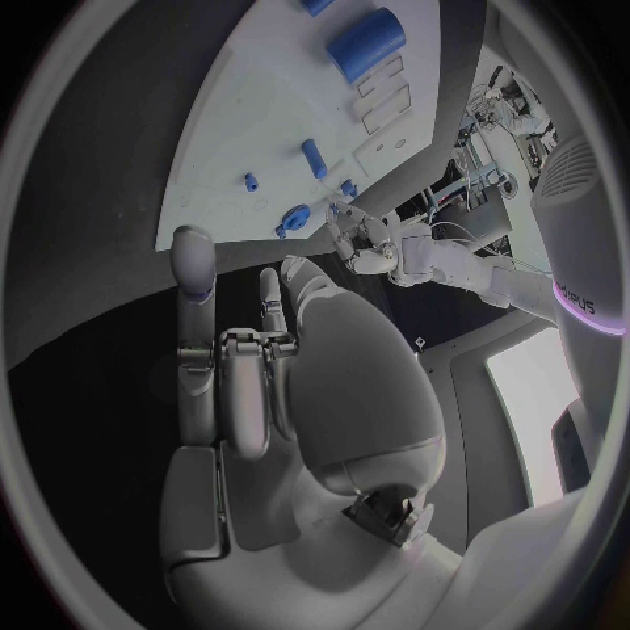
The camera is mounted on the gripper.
Question: Could you estimate how far the spot at x=435, y=343 is from the camera in centimeters?
Answer: 231.8

Question: Distance, the spot at x=412, y=305 to the spot at x=173, y=180 in centimeters?
Answer: 301.2

Question: Estimate the distance that separates the spot at x=352, y=145 and the spot at x=435, y=343. Use centimeters.
Answer: 286.3

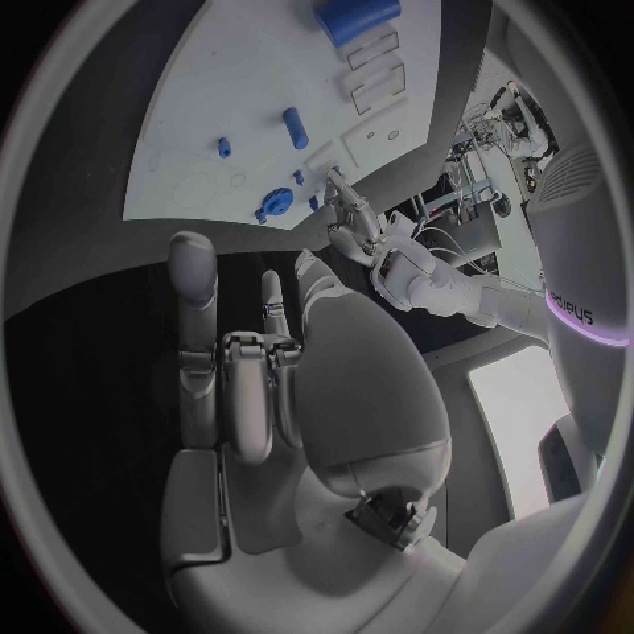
Question: Could you estimate how far the spot at x=250, y=233 is from the camera in centimeters?
Answer: 40.2

Question: Distance, the spot at x=250, y=233 to the spot at x=255, y=233 in centimeters?
Answer: 1.5

Question: Estimate the distance that separates the spot at x=341, y=119 and the spot at x=468, y=248. Use centimeters.
Answer: 150.9

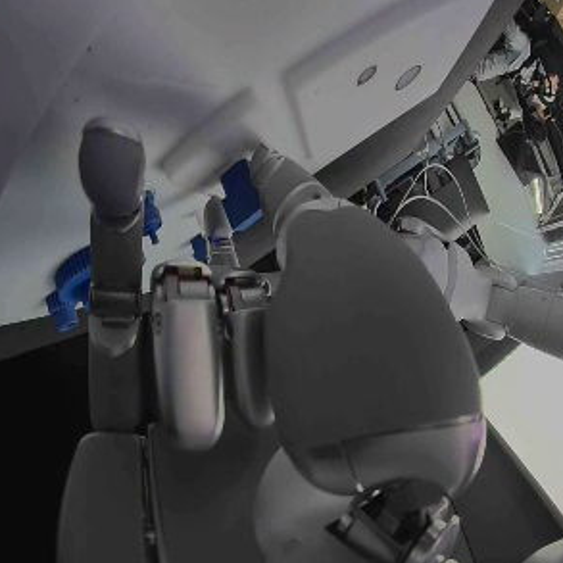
Question: Could you estimate how far the spot at x=235, y=97 is from the camera in centimeters?
Answer: 9.4

Question: Distance, the spot at x=241, y=91 to the spot at x=235, y=97 in centimeters?
Answer: 0.3

Question: Estimate the distance that separates the spot at x=490, y=198 and the spot at x=75, y=189. Use centimeters.
Answer: 332.9

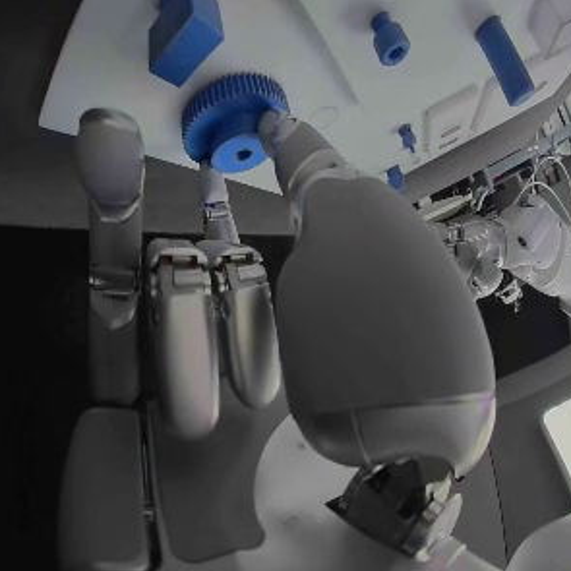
Question: Could you estimate how far the spot at x=49, y=217 is from the camera in centimeters?
Answer: 16.2

Question: Distance, the spot at x=84, y=66 to the spot at x=49, y=217 in centimeters?
Answer: 15.6

Question: Estimate the distance that separates the spot at x=351, y=18 and the spot at x=221, y=128. Use centimeters.
Answer: 7.3

